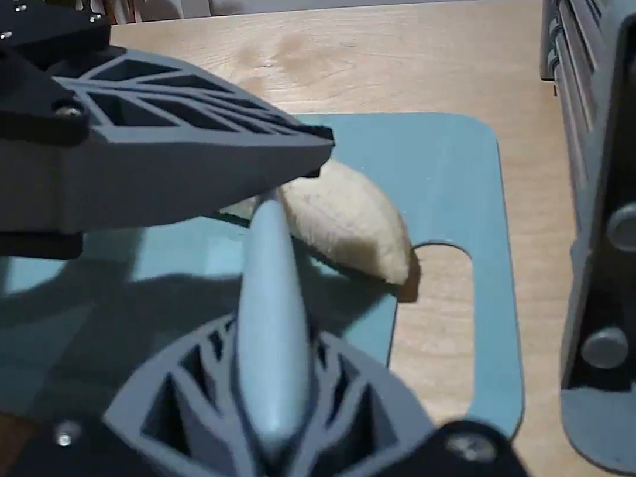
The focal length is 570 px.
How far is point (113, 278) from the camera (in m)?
0.19
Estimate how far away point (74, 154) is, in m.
0.11
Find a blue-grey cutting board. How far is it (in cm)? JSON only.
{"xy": [444, 166], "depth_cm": 22.6}
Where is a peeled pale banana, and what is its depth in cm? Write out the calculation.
Position in the image: (347, 225)
Opposite edges: (325, 259), (378, 187)
Apparent span = √((378 − 325)² + (259 − 187)²) = 89 px
Real span ≈ 2.7 cm
Depth = focal length × real span ÷ apparent span = 570 × 2.7 ÷ 89 = 17.3 cm
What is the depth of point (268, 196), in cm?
14.7
